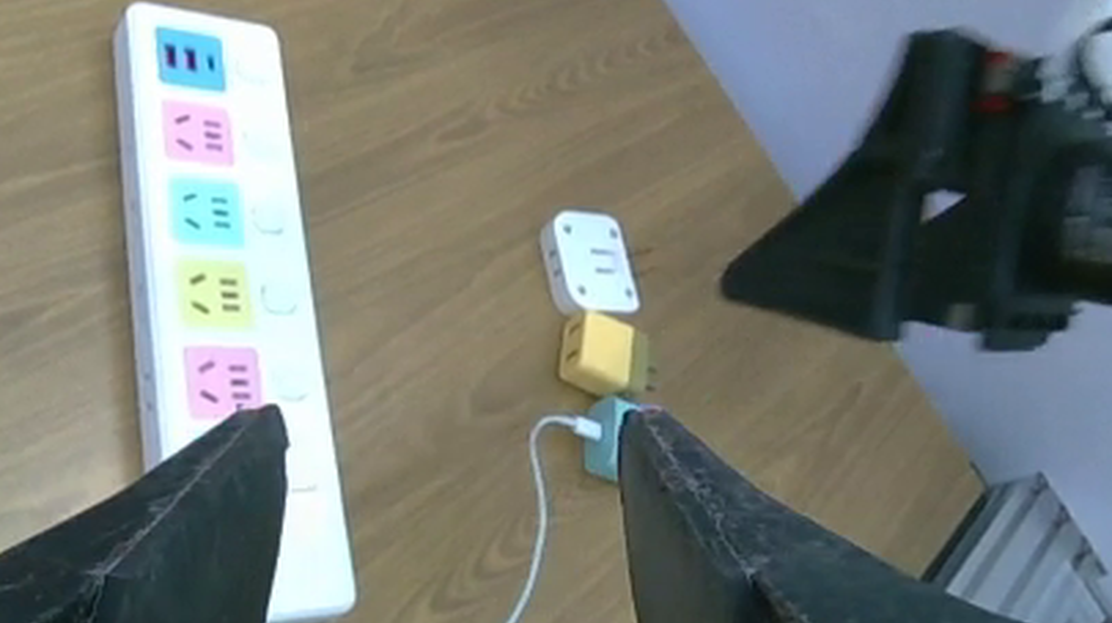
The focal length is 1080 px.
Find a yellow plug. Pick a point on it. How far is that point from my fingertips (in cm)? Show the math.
Where the fingertips would meet: pixel (451, 426), depth ≈ 14.9 cm
Yellow plug: pixel (605, 355), depth ≈ 59.9 cm
Ahead = object depth - fingertip depth = 59.9 - 14.9 = 45.0 cm
Right of the fingertips ≈ 6.8 cm
Down from the fingertips ≈ 1.0 cm
Total distance = sqrt(ahead^2 + right^2 + down^2) = sqrt(45.0^2 + 6.8^2 + 1.0^2) = 45.5 cm
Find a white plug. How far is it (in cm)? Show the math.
Position in the image: (586, 259)
Opposite edges: (576, 212), (598, 311)
Apparent span = sqrt((598 - 576)^2 + (311 - 212)^2) = 101 px
Real span ≈ 6.3 cm
Depth = focal length * real span / apparent span = 1080 * 6.3 / 101 = 67.4 cm
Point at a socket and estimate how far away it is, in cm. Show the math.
Position in the image: (201, 204)
Opposite edges: (171, 211), (242, 211)
Apparent span = 242 - 171 = 71 px
Real span ≈ 3.3 cm
Depth = focal length * real span / apparent span = 1080 * 3.3 / 71 = 50.2 cm
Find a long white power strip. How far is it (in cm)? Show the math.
Position in the image: (226, 336)
Opposite edges: (135, 324), (314, 299)
Apparent span = sqrt((314 - 135)^2 + (324 - 299)^2) = 181 px
Real span ≈ 8.2 cm
Depth = focal length * real span / apparent span = 1080 * 8.2 / 181 = 48.9 cm
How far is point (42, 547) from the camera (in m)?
0.096
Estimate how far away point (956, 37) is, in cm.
33.1
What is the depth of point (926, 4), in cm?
72.9
